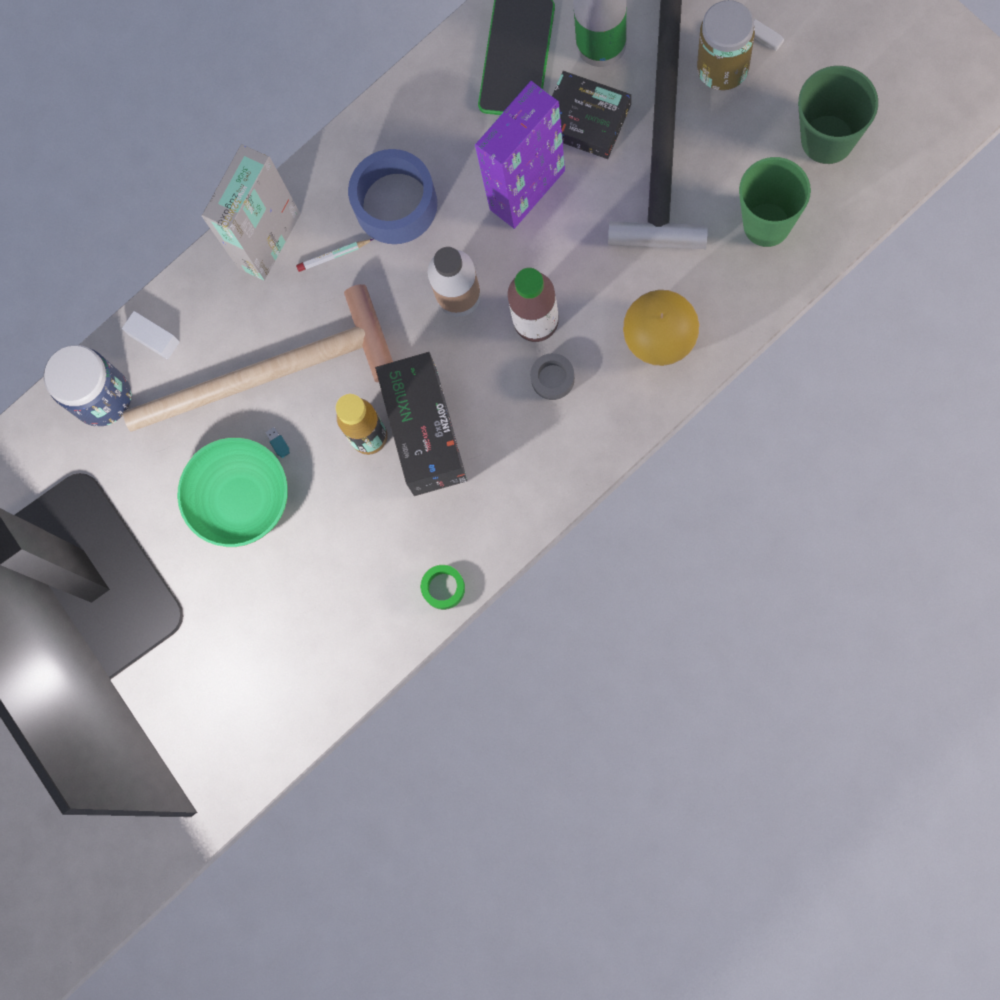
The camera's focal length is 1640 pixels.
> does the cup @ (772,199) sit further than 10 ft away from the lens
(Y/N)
N.
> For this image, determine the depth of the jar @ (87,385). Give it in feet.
It's roughly 5.8 ft from the lens.
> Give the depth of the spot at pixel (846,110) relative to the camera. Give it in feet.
6.1 ft, roughly.
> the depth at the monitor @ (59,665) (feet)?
About 5.0 ft from the camera.
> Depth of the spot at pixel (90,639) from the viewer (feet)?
Depth: 5.9 ft.
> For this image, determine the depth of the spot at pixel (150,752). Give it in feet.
Looks like 5.3 ft.
